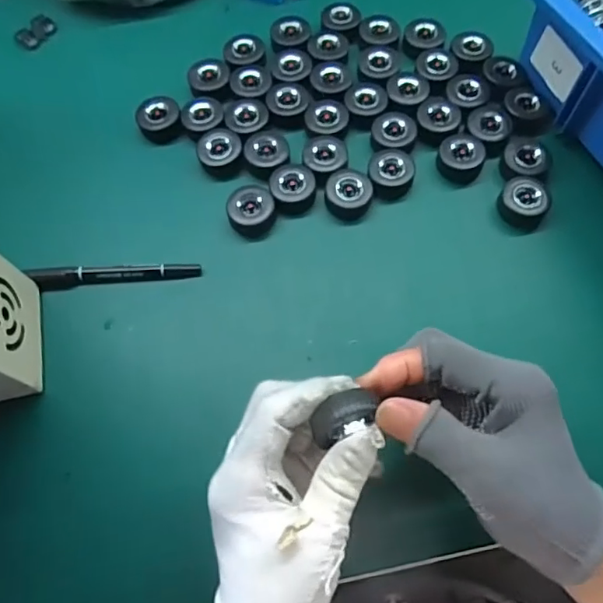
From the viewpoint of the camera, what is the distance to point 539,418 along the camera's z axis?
0.878ft

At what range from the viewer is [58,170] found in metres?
0.441

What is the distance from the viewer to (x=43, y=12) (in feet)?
1.677

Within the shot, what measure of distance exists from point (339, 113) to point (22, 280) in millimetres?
280

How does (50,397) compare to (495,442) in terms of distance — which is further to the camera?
(50,397)

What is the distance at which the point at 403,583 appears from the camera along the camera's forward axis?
0.425 m

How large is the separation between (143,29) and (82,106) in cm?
10.8

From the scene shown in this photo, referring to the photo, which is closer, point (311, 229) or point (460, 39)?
point (311, 229)

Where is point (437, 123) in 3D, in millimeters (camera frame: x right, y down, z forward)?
(114, -149, 443)

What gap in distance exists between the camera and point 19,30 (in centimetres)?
50.1

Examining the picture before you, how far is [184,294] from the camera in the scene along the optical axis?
1.347 feet

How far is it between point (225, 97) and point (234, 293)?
0.178 meters

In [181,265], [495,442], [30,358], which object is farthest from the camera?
[181,265]

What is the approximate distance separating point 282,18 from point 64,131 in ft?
0.732

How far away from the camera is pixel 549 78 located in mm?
437

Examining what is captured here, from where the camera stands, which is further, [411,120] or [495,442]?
[411,120]

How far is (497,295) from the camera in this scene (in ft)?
1.407

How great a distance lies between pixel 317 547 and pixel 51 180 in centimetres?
35.0

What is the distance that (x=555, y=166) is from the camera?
43.5 centimetres

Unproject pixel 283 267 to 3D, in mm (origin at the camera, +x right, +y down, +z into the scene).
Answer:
(-14, -27, 420)

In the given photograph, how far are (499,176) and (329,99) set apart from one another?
156 mm

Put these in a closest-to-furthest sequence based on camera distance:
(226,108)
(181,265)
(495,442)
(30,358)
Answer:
(495,442) → (30,358) → (181,265) → (226,108)

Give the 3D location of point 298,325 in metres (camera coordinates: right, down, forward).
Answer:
(-0.002, 0.018, 0.400)
